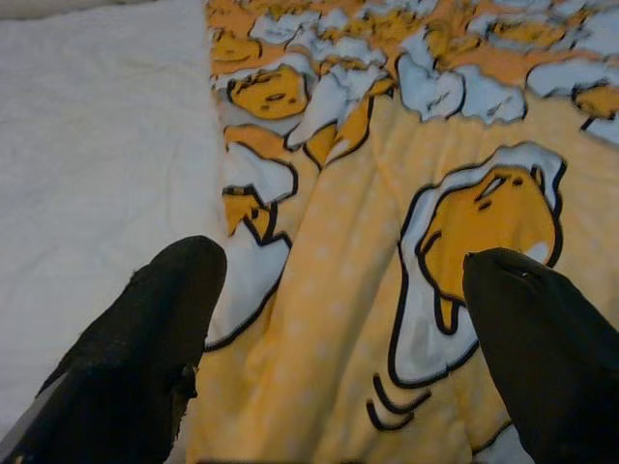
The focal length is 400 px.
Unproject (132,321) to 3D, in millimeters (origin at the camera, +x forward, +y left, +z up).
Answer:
(65, 29, -14)

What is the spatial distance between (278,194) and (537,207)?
232 millimetres

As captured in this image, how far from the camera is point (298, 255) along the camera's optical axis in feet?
1.033

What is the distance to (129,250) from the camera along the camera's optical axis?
365 millimetres

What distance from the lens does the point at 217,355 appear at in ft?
0.883

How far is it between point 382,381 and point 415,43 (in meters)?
0.500

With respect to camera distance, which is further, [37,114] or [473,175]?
[37,114]

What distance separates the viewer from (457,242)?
33.1 cm

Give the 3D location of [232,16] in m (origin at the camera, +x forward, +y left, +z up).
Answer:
(0.848, 0.174, 0.469)

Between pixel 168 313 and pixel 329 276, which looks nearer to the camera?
pixel 168 313

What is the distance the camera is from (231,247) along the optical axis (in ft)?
1.074

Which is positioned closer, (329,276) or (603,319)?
(603,319)

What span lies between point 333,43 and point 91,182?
454 millimetres

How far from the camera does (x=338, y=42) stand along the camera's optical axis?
26.10 inches

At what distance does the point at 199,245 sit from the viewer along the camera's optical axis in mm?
93

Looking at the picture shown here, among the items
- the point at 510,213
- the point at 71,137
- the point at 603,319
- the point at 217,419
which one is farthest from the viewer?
the point at 71,137

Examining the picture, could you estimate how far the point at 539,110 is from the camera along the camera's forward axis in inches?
17.61

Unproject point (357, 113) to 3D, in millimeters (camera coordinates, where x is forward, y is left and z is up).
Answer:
(439, -50, 134)

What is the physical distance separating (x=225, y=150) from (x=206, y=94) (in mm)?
184

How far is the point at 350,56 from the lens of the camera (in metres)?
0.618

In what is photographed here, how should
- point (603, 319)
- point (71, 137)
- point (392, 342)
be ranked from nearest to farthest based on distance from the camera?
point (603, 319) < point (392, 342) < point (71, 137)

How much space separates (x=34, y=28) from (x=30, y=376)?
3.171 ft
